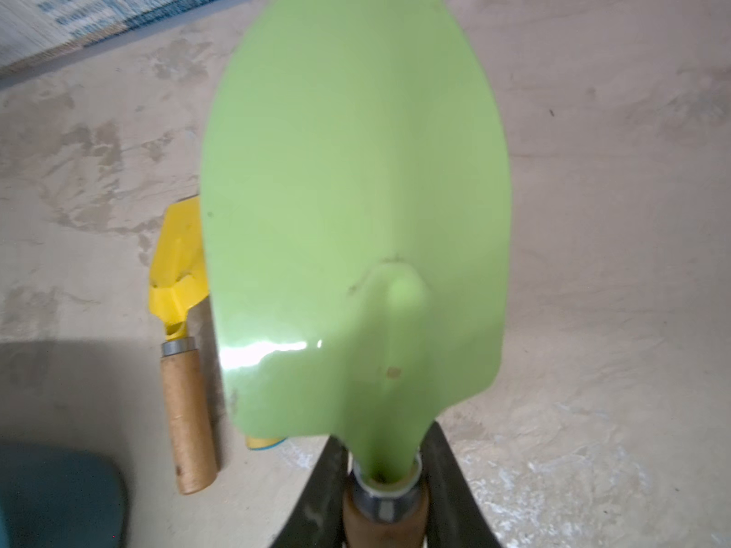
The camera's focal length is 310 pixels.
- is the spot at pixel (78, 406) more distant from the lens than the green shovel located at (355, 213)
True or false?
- True.
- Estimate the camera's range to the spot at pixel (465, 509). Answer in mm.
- ~62mm.
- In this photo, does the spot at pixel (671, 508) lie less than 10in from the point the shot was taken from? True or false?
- True.
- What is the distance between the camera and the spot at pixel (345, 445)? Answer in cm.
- ~7.8cm.
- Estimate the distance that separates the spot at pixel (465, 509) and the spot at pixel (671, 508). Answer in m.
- ~0.161m.
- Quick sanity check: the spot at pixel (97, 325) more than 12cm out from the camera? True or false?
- True.
